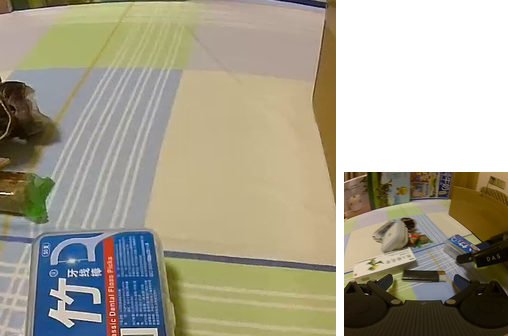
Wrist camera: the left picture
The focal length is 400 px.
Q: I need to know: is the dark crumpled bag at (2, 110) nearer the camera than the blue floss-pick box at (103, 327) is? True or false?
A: False
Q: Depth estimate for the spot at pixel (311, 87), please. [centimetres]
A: 31
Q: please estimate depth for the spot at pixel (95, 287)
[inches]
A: 5
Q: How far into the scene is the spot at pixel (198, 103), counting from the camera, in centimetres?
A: 29
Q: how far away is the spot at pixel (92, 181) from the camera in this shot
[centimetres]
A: 23
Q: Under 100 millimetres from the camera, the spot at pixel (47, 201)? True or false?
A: False
